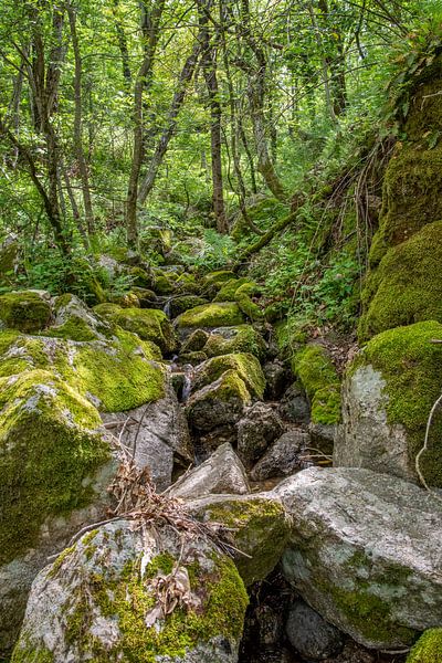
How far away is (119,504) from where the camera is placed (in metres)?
2.64

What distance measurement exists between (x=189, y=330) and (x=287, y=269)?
2.21 meters

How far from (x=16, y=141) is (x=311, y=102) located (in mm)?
7196

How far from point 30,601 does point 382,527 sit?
6.76ft

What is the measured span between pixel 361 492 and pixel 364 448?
1.51 feet

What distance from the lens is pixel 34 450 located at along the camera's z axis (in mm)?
2771

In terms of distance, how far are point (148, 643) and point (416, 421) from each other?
2.26m

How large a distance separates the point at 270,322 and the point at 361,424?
4.50m

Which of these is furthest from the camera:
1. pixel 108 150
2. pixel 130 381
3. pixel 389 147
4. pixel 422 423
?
pixel 108 150

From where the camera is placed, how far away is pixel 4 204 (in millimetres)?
7633

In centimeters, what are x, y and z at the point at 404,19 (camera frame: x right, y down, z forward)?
(290, -491, 691)

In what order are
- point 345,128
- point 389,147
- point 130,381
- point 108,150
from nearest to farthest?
point 130,381, point 389,147, point 345,128, point 108,150

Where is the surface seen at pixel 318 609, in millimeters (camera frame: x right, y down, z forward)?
(644, 1831, 2893)

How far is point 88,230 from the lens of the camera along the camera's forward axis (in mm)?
9656

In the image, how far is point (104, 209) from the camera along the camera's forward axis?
44.6 feet

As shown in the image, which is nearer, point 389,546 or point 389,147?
point 389,546

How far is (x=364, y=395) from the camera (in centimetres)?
366

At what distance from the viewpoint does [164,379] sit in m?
5.44

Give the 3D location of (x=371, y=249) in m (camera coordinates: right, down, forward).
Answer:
(1.86, -1.02, 5.41)

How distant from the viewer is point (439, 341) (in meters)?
3.36

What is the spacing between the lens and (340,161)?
7852mm

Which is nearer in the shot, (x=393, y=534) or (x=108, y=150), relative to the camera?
(x=393, y=534)

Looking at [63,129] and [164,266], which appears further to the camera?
[164,266]
